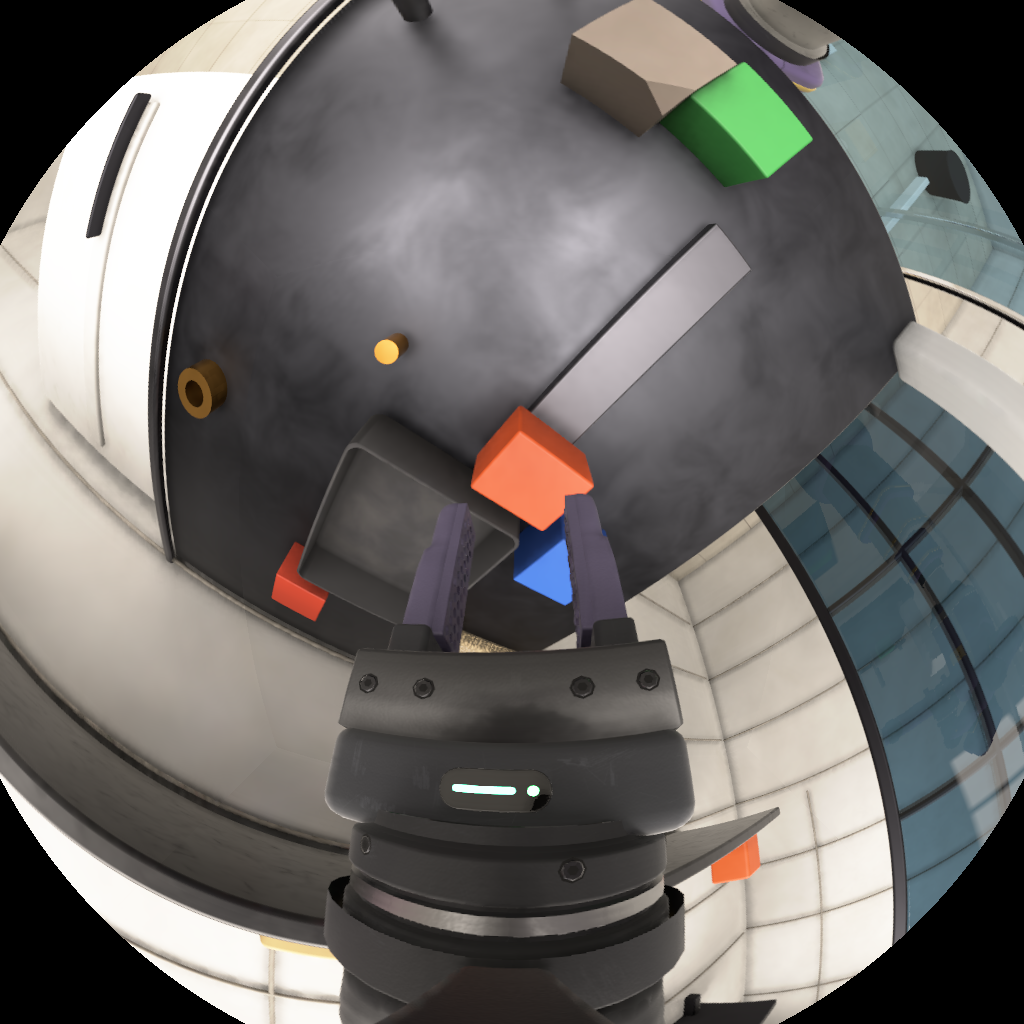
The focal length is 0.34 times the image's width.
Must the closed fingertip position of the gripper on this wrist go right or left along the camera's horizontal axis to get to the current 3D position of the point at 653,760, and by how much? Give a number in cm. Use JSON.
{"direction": "right", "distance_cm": 2.2}

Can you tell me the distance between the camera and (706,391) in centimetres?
21.9

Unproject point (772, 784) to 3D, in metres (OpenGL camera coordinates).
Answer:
(0.985, -1.030, -0.756)

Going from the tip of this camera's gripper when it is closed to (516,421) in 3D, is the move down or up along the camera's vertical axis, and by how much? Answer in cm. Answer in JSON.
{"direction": "up", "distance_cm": 5.5}

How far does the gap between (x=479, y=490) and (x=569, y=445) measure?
68 millimetres

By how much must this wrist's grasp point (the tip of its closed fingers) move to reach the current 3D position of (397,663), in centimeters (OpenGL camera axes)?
(-2.7, -3.1, 6.3)

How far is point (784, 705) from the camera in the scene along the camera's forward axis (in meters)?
0.920

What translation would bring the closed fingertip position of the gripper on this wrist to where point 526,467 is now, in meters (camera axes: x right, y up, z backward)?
(0.006, 0.027, -0.073)

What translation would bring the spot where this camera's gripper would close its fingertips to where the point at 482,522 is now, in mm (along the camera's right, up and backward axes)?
(-28, -8, -172)

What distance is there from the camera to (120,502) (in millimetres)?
320

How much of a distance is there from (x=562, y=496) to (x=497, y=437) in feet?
0.184

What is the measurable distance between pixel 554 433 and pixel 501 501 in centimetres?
5.7

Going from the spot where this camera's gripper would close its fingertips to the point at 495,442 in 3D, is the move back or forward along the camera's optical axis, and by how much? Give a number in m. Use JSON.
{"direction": "forward", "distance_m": 0.087}

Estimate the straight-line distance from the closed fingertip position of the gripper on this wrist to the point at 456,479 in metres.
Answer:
0.124

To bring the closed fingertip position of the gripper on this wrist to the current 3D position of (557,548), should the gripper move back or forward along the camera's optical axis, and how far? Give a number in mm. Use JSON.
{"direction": "forward", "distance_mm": 124}

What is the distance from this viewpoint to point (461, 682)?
0.063 meters

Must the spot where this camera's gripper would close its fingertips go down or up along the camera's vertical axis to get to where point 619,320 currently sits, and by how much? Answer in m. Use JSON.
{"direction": "up", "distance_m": 0.118}

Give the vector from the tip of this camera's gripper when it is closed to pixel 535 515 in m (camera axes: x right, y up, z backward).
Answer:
(0.013, -0.001, -0.096)

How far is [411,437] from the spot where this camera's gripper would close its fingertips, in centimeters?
14.4

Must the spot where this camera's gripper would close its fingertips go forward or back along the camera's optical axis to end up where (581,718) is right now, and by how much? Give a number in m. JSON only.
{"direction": "back", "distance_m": 0.076}
